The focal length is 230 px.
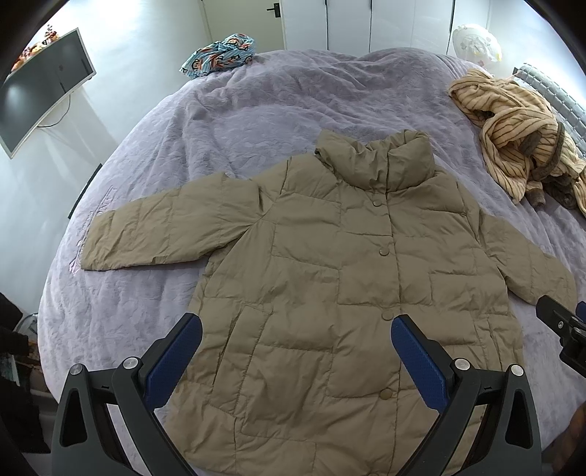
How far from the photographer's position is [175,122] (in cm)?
69.8

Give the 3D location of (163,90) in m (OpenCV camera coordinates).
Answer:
(-1.003, -1.221, 1.222)

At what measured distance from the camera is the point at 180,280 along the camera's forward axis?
0.432 meters

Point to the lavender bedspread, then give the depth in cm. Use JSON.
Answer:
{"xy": [154, 311], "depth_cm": 40.8}

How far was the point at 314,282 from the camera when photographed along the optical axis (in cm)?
38.4

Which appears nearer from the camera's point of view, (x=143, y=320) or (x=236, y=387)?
(x=236, y=387)

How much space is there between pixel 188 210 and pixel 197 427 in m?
0.437

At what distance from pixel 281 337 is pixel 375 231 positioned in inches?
10.88

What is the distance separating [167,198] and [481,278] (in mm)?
755

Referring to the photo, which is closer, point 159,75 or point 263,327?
point 263,327

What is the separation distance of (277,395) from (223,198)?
1.290 feet

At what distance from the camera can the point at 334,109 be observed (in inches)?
28.58

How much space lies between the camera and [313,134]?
2.093 feet

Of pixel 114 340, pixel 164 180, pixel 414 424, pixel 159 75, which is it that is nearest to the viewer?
pixel 414 424

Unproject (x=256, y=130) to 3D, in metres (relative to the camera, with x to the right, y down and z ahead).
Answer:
(-0.121, -0.387, 0.672)

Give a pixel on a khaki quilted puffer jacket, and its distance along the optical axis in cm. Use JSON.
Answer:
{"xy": [330, 278], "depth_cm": 38.7}

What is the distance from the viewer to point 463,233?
0.410m

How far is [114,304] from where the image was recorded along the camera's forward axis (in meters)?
0.414

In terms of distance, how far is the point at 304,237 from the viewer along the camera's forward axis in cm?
43.3
